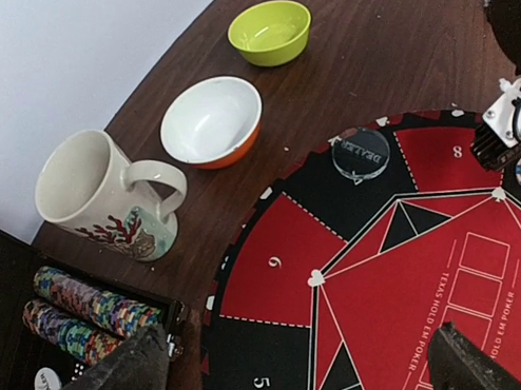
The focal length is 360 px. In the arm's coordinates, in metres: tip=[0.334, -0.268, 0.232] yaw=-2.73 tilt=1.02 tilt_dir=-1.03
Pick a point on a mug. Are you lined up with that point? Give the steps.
Mug: pixel (104, 194)
Spot straight below the gripper: (349, 362)
Gap right in the picture ≈ -0.173 m
Gap up in the picture ≈ 0.111 m
Picture right, in the arm's axes = (cos(yaw), sin(yaw)) = (cos(-2.73), sin(-2.73)) = (-0.916, -0.400)
Picture up, in the arm's axes = (-sin(yaw), cos(yaw)) = (0.400, -0.916)
Move = gap right × picture right + gap up × picture up = -0.173 × (-0.916, -0.400) + 0.111 × (0.400, -0.916) = (0.203, -0.032) m
Target = tip + move = (0.334, -0.268) + (0.203, -0.032) = (0.537, -0.300) m
Length of the move = √(0.203² + (-0.032)²) = 0.206 m
Lined up (within 0.02 m)? 0.206 ≥ 0.02, so no
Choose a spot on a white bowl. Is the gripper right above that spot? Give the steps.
White bowl: pixel (211, 119)
Spot straight below the gripper: (349, 362)
Gap right in the picture ≈ -0.145 m
Gap up in the picture ≈ 0.264 m
Picture right, in the arm's axes = (cos(yaw), sin(yaw)) = (cos(-2.73), sin(-2.73)) = (-0.916, -0.400)
Picture up, in the arm's axes = (-sin(yaw), cos(yaw)) = (0.400, -0.916)
Move = gap right × picture right + gap up × picture up = -0.145 × (-0.916, -0.400) + 0.264 × (0.400, -0.916) = (0.238, -0.184) m
Target = tip + move = (0.334, -0.268) + (0.238, -0.184) = (0.572, -0.452) m
Length of the move = √(0.238² + (-0.184)²) = 0.301 m
Lined up (within 0.02 m)? 0.301 ≥ 0.02, so no
